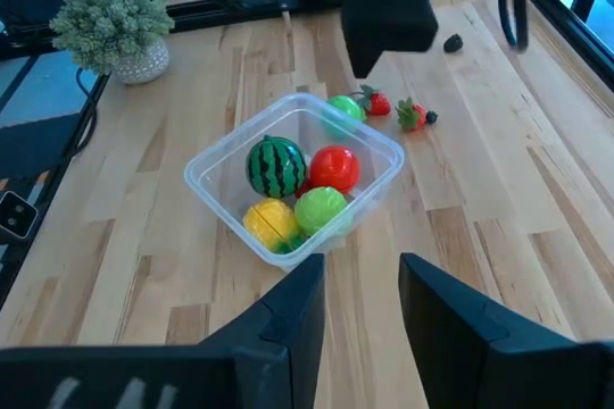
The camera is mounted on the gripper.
(1) Does the claw lie to the left of the red ball located at <333, 168> here? Reply YES or NO.
Solution: NO
(2) Does the striped watermelon show up to the left of the hand in the frame? Reply YES or NO.
Solution: YES
(3) Does the light-green ball located at <321, 203> lie within 5 inches of the gripper's fingertips in a direct line? Reply YES or NO.
Solution: NO
